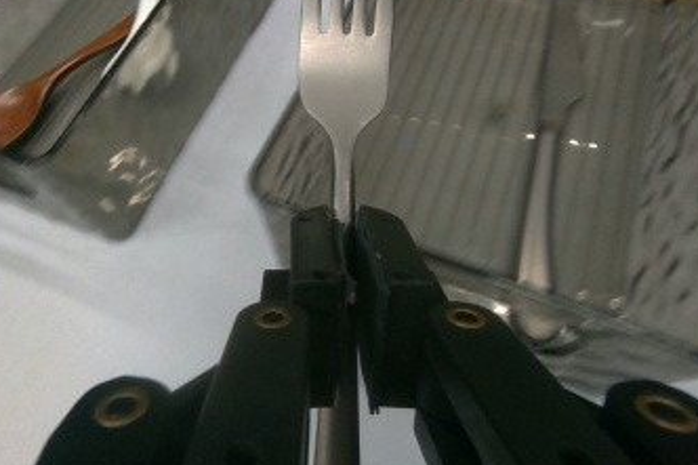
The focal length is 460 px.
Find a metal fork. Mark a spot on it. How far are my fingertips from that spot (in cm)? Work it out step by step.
Where the fingertips would meet: at (334, 249), depth ≈ 11.2 cm
Metal fork: at (343, 55), depth ≈ 9.9 cm
Ahead = object depth - fingertip depth = 9.9 - 11.2 = -1.3 cm
Right of the fingertips ≈ 0.1 cm
Down from the fingertips ≈ -4.3 cm
Straight-line distance = sqrt(ahead^2 + right^2 + down^2) = sqrt((-1.3)^2 + 0.1^2 + (-4.3)^2) = 4.5 cm
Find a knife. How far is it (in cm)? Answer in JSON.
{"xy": [560, 91], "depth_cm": 25.3}
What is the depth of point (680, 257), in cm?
17.1
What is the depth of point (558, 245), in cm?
21.4
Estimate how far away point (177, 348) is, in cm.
21.0
